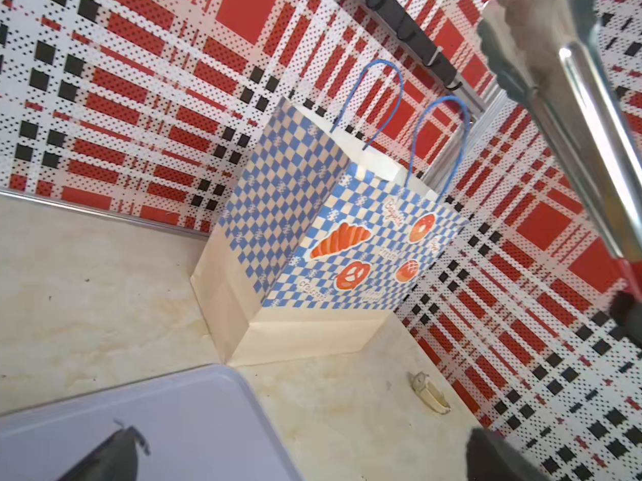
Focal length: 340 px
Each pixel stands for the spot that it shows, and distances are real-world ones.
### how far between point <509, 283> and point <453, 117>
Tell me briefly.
Straight-line distance, point <509, 283> to point <453, 117>: 0.361 m.

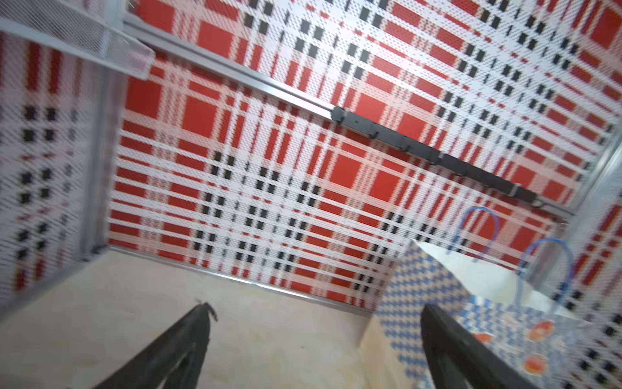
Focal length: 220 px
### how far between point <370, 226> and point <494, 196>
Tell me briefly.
Straight-line distance, point <370, 226> to point <494, 196>: 0.357 m.

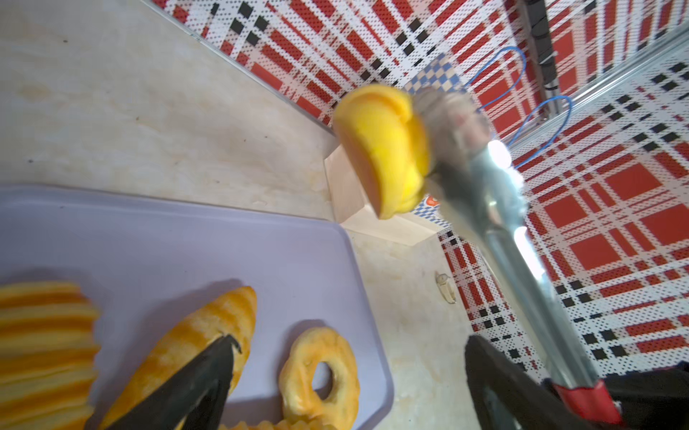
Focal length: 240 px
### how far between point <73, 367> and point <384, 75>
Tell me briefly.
Straight-line distance, point <73, 367> to point <384, 75>: 0.633 m.

